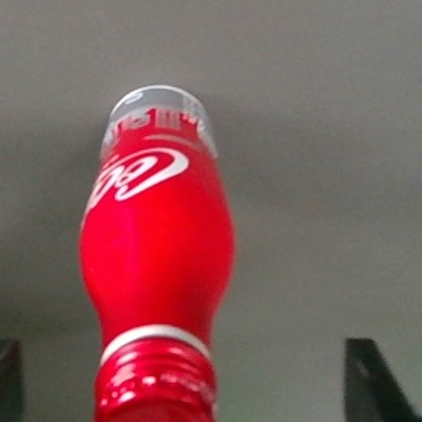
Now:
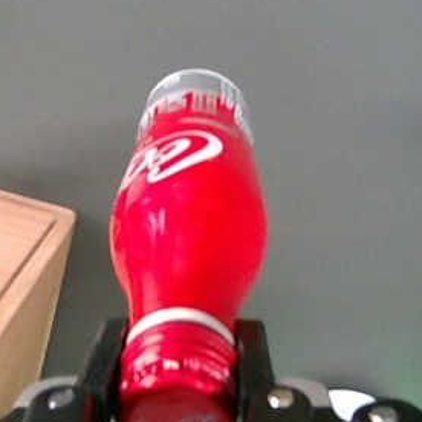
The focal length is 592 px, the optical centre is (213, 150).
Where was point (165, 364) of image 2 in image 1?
moved
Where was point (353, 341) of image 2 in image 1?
hidden
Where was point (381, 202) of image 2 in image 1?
[419, 163]
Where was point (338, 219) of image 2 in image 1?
[343, 201]
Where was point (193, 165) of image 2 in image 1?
moved
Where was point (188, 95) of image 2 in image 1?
moved
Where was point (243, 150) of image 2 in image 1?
moved
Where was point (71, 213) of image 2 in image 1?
out of view
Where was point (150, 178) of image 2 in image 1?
moved
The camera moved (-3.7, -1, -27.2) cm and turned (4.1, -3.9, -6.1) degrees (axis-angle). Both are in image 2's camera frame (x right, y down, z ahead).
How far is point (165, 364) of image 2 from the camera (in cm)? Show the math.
In image 1: it moved, so can't triangulate
Depth ≈ 12.0 cm
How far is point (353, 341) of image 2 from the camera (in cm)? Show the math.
In image 1: hidden, so can't triangulate
Depth ≈ 61.9 cm
